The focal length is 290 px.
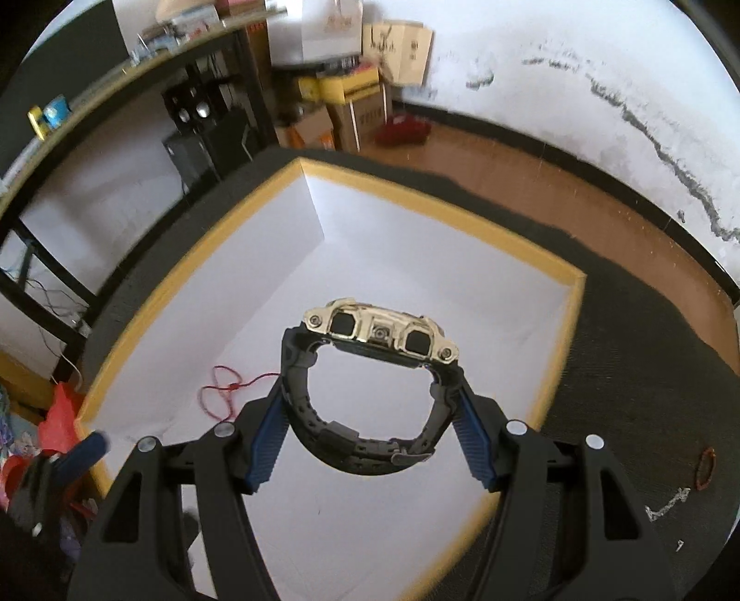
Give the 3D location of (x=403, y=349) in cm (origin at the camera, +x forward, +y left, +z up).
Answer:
(9.0, -1.0, -1.5)

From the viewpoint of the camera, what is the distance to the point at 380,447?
100mm

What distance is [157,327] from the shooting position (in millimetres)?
173

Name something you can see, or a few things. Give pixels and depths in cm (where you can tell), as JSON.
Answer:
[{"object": "black-strapped watch", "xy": [379, 331], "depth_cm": 9.1}, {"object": "small red ring", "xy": [706, 467]}, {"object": "silver chain", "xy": [681, 495]}]

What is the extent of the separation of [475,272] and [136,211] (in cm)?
132.3

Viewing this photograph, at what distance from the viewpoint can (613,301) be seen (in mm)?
239

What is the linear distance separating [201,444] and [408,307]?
0.700ft

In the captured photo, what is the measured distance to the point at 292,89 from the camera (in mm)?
986

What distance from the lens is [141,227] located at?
0.92m

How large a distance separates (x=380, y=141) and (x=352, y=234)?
45.61 inches

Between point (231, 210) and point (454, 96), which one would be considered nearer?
point (231, 210)

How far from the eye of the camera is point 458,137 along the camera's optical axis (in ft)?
3.97

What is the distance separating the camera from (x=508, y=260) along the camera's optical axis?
0.562ft

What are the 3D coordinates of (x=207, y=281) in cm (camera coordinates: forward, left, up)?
(20.3, 13.3, 1.8)

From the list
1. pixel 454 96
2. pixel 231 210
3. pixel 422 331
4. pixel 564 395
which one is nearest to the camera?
pixel 422 331

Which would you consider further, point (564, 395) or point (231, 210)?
point (231, 210)

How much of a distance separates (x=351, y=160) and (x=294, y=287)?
0.807ft

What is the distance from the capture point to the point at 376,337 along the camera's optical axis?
0.296 feet
